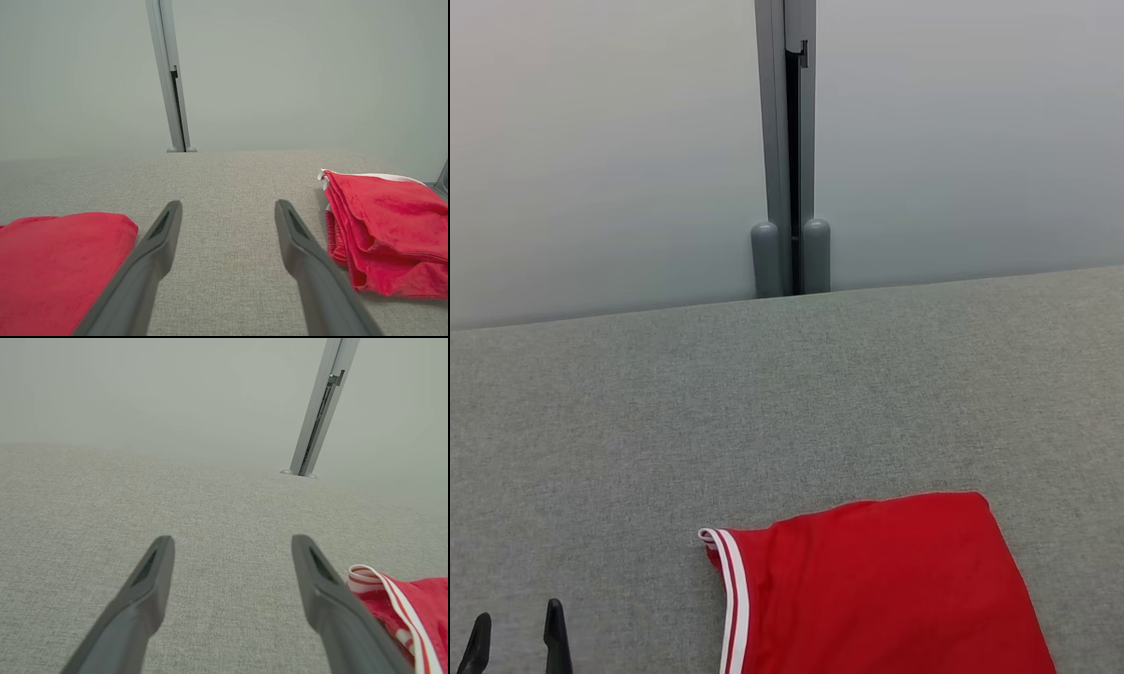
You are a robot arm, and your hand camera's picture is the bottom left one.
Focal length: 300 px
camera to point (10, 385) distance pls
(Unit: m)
Roughly 0.773 m.
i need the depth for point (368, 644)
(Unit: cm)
Roughly 6.0 cm.
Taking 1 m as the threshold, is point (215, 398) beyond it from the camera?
No.
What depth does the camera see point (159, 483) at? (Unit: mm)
Roughly 376 mm.
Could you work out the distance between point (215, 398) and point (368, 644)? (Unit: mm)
Roughly 762 mm.
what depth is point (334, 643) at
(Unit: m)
Roughly 0.067 m.
